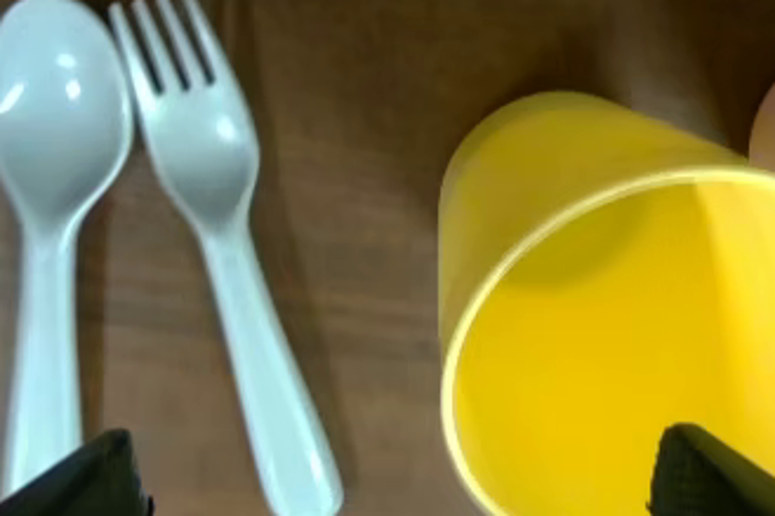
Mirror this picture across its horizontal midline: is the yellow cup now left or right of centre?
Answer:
right
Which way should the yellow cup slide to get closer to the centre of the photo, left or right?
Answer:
left
